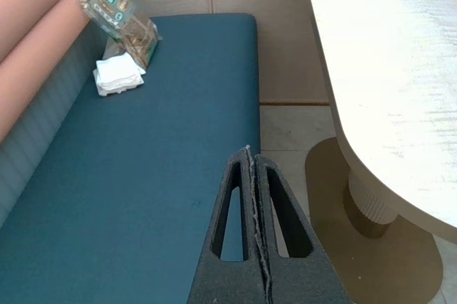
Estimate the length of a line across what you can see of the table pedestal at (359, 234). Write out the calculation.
Physical size ≈ 58.3 cm
Endpoints: (307, 182), (427, 303)
Apparent size = √((427 - 307)² + (303 - 182)²) = 170 px
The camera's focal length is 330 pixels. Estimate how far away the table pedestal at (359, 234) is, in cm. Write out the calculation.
Distance from the camera = focal length · physical size / apparent size = 330 · 58.3 / 170 = 113.2 cm
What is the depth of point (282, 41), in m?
1.548
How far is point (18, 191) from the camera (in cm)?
80.7
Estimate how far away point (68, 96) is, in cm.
101.1
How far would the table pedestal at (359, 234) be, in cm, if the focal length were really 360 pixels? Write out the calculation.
Distance from the camera = focal length · physical size / apparent size = 360 · 58.3 / 170 = 123.5 cm
